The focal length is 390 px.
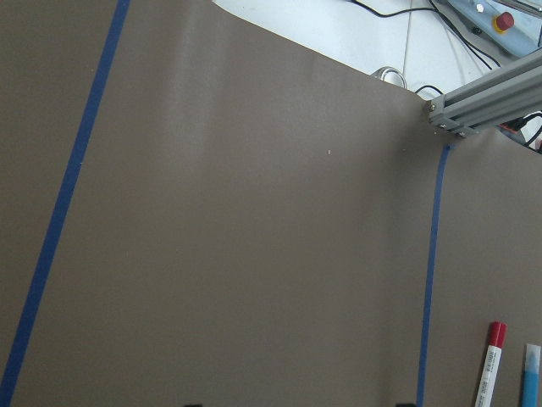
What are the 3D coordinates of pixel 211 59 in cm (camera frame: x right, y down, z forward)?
(-5.9, -14.4, 39.0)

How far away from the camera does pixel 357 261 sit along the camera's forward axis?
0.430 meters

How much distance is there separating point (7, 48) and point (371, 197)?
37.4 cm

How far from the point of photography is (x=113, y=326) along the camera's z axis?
0.326 meters

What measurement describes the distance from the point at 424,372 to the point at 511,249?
0.217 metres

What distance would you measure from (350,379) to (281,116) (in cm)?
28.3

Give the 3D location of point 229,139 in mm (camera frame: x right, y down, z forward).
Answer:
(-41, -65, 388)

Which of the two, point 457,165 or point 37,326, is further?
point 457,165

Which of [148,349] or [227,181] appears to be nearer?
[148,349]

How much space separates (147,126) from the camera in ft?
1.171

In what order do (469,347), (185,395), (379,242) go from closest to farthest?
(185,395) → (379,242) → (469,347)

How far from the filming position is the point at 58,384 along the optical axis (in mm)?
305

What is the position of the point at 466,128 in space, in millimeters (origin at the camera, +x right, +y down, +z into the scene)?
(242, -95, 486)

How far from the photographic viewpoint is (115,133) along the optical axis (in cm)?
34.5

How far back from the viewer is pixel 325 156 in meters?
0.430

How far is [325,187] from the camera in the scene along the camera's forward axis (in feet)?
1.395

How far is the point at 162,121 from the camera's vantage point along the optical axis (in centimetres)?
36.3

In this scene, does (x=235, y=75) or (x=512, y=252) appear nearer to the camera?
(x=235, y=75)

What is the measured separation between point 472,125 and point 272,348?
36.1 centimetres

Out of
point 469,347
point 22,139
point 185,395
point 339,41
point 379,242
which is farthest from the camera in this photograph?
point 339,41

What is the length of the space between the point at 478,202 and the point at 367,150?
18.2cm

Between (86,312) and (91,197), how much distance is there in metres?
0.095

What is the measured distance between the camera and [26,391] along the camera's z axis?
0.296 metres
